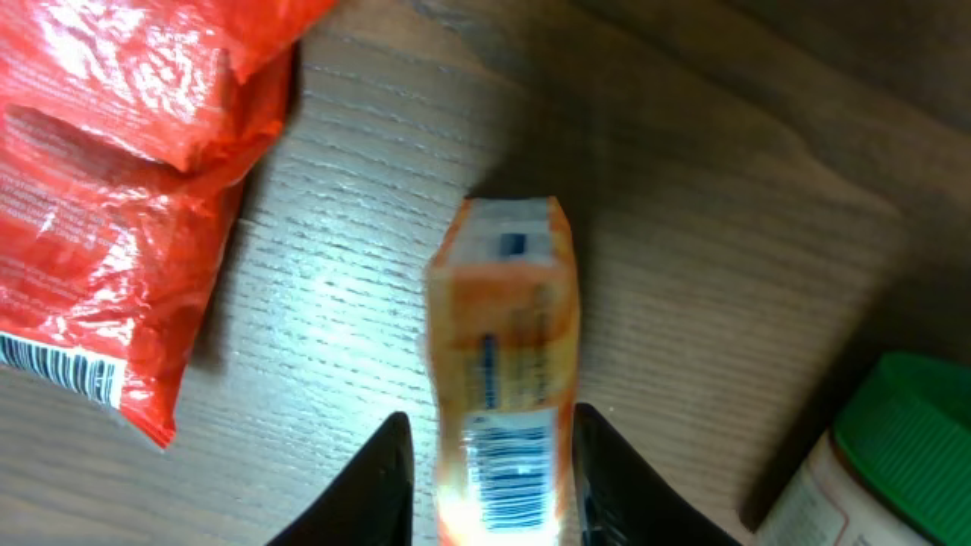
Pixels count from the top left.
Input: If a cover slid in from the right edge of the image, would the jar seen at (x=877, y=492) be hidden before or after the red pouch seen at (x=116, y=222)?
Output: before
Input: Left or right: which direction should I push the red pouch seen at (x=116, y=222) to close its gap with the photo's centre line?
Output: right
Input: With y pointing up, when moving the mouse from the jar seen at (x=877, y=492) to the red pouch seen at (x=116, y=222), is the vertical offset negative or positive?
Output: positive
